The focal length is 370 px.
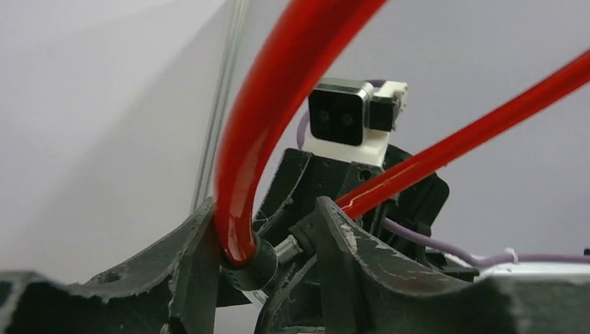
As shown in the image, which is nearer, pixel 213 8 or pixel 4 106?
pixel 4 106

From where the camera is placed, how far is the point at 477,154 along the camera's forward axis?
71.9 centimetres

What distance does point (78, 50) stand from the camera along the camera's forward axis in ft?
2.011

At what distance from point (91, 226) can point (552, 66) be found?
0.925 metres

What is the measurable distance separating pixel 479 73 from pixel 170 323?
2.581 ft

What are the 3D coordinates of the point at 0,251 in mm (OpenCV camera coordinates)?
(-489, 140, 583)

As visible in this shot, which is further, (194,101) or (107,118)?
(194,101)

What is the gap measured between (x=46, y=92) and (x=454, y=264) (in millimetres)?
642

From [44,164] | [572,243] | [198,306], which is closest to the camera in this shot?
[198,306]

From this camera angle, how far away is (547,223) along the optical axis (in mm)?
668

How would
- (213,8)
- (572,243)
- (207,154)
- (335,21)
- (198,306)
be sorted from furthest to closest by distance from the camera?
(207,154)
(213,8)
(572,243)
(198,306)
(335,21)

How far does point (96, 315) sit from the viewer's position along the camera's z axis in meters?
0.044

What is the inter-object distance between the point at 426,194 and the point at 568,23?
59.2cm

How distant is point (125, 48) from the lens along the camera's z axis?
0.692 meters

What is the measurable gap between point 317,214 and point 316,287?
8.1cm

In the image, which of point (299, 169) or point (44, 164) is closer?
point (299, 169)

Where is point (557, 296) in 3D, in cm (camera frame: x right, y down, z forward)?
(2.4, 1.2, 3.5)

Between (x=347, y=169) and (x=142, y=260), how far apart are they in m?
0.177

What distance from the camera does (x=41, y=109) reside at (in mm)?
583

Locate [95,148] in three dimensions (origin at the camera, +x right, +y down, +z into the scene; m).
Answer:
(-0.387, -0.036, 0.689)

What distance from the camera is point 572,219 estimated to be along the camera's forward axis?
0.654 m

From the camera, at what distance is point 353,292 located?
8.2cm

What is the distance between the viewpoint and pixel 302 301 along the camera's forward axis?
192mm
